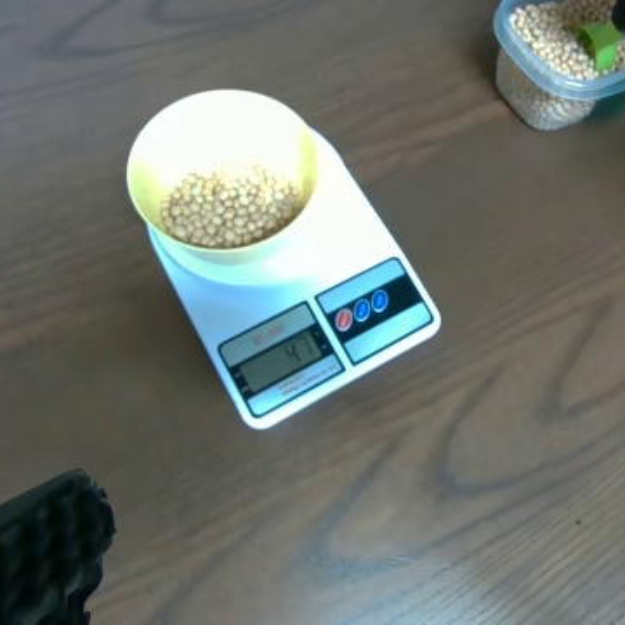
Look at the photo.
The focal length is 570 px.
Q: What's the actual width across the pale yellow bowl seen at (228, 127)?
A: 11.6 centimetres
